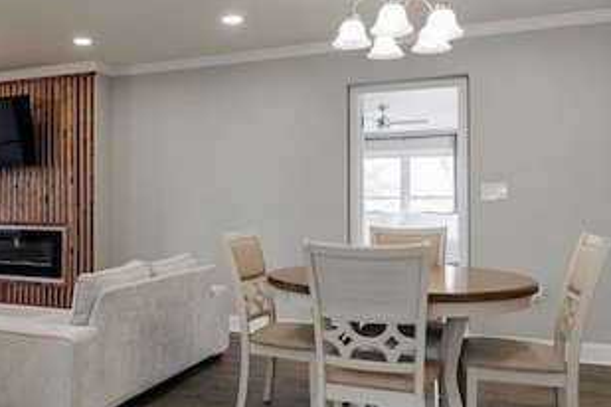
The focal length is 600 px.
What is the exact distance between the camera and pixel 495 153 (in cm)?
494

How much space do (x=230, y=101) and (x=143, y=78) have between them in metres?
1.00

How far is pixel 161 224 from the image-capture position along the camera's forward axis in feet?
19.1

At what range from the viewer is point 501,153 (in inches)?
194

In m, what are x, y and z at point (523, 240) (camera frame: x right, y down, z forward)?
(1.58, 0.28, 4.88)

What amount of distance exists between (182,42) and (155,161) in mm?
1300

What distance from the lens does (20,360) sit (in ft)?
9.26

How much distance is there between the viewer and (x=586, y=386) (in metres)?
4.15

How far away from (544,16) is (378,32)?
239 cm

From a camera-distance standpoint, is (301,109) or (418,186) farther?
(418,186)

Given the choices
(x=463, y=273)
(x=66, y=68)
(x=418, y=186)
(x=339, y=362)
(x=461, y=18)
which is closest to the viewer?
(x=339, y=362)

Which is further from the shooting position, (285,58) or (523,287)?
(285,58)

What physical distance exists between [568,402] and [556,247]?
7.31 feet

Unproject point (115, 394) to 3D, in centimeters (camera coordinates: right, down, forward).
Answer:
(-102, 102, 308)

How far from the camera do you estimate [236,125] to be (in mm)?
5542

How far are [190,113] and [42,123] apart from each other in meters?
1.56

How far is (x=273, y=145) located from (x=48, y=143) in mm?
2324

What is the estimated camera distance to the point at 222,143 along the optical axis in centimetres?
559

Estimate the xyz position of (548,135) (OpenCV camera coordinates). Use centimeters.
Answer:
(174, -50, 485)

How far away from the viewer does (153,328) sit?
11.3ft

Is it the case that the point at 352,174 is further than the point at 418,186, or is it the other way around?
the point at 418,186

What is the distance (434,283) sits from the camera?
283 cm

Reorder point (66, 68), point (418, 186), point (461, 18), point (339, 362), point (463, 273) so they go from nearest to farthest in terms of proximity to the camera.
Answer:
point (339, 362) → point (463, 273) → point (461, 18) → point (66, 68) → point (418, 186)
